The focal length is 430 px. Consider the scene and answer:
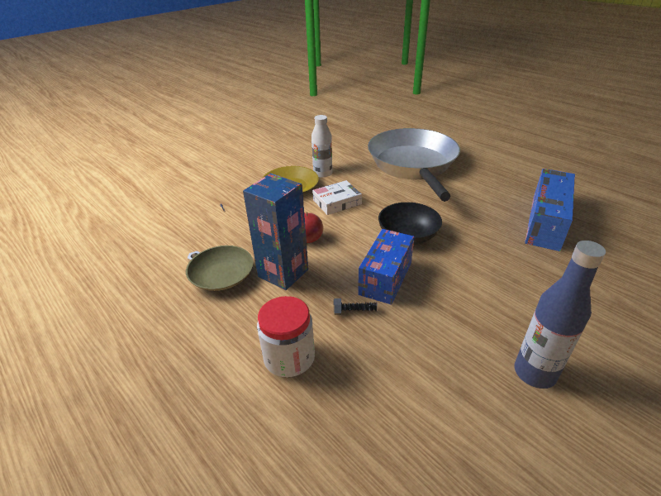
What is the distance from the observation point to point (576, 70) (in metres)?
1.74

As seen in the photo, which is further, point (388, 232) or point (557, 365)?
point (388, 232)

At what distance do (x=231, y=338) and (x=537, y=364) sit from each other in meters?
0.46

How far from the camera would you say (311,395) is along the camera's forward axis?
61.0cm

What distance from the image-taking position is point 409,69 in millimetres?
1816

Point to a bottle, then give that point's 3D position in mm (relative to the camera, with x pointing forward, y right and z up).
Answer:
(559, 319), at (528, 283, -88)

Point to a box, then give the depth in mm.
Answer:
[385, 266], 725 mm

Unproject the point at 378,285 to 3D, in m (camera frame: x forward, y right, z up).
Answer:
(0.730, 0.081, -0.064)

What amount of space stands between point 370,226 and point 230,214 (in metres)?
0.32

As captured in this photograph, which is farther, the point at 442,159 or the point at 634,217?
the point at 442,159

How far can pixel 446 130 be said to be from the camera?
4.315 ft

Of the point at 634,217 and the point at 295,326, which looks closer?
the point at 295,326

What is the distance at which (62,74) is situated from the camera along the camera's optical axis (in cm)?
187.7

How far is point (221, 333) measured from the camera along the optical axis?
70.4 centimetres

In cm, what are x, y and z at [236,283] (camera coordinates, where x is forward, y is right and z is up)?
(76.3, -16.7, -6.4)

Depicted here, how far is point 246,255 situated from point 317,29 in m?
1.34

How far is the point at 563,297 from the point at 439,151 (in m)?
0.74

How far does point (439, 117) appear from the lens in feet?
4.57

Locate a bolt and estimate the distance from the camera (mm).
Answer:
(352, 306), 719 mm

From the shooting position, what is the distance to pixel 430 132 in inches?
47.46
